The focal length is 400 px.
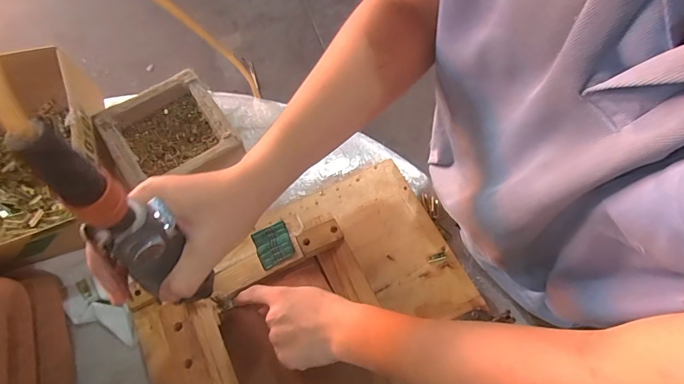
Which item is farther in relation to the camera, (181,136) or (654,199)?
(181,136)

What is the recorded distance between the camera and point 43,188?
620 mm

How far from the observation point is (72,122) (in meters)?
0.547

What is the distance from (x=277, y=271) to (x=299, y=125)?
235 mm

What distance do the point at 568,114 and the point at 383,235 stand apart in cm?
39.2

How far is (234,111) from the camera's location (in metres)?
0.695

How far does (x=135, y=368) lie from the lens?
523 mm

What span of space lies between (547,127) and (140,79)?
1.905 m

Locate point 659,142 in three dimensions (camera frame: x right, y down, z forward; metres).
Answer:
(0.133, -0.021, 0.168)

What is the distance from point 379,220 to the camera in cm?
60.1

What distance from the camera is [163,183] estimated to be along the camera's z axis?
0.318 m

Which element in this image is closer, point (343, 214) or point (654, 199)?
point (654, 199)

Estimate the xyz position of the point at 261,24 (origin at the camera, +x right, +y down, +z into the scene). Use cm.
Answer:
(-38.1, -79.9, 190.5)

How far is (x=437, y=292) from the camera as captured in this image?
560 millimetres

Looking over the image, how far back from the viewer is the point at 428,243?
0.588 meters

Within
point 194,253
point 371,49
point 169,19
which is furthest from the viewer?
point 169,19

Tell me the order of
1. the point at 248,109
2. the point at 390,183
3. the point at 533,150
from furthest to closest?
the point at 248,109 > the point at 390,183 > the point at 533,150

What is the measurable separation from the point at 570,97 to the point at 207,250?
262mm

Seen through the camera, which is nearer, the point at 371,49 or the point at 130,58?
the point at 371,49

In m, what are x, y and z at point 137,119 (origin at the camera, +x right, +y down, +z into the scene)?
(-0.319, -0.114, 0.625)

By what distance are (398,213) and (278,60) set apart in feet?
4.765

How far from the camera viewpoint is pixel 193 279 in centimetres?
30.6

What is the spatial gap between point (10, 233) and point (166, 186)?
431 mm
